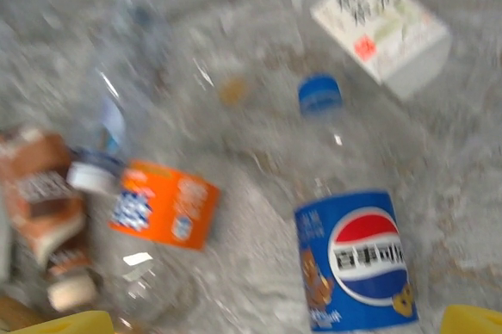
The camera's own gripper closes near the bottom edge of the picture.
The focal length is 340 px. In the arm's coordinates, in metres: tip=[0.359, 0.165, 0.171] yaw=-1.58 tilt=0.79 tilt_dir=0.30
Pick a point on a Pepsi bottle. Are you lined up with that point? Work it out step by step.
Pepsi bottle: pixel (356, 259)
Spot straight below the gripper: (331, 312)
Offset right in the picture ≈ 0.017 m
Offset up in the picture ≈ 0.027 m
Picture right, in the arm's axes = (cos(yaw), sin(yaw)) = (cos(-1.58), sin(-1.58)) = (-0.009, -1.000)
Picture up, in the arm's axes = (-sin(yaw), cos(yaw)) = (1.000, -0.009)
Move = offset right × picture right + offset up × picture up = 0.017 × (-0.009, -1.000) + 0.027 × (1.000, -0.009) = (0.027, -0.017) m
New position = tip + move = (0.359, 0.165) + (0.027, -0.017) = (0.386, 0.148) m
Length of the move = √(0.027² + (-0.017)²) = 0.032 m
Lined up (within 0.02 m)? 0.032 ≥ 0.02, so no
